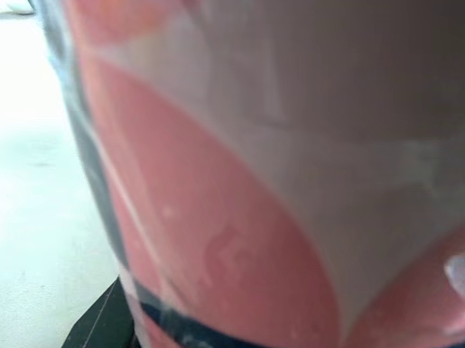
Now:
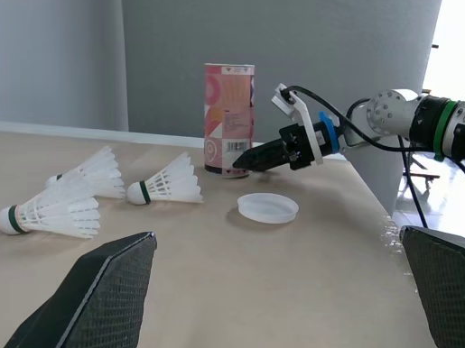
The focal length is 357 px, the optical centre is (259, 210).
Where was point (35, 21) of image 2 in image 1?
out of view
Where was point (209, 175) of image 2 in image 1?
out of view
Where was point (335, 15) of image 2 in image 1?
out of view
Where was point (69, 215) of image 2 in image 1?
out of view
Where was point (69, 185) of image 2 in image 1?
out of view
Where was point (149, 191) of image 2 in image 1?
out of view
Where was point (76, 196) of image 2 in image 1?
out of view
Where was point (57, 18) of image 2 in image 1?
out of view
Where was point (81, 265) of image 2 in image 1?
on the gripper
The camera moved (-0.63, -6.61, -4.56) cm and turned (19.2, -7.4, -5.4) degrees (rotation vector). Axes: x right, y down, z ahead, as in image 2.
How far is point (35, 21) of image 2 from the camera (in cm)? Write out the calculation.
In image 1: out of view, so can't triangulate
Depth by eye ≈ 81.6 cm
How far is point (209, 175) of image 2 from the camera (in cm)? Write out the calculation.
In image 1: out of view, so can't triangulate
Depth by eye ≈ 49.5 cm
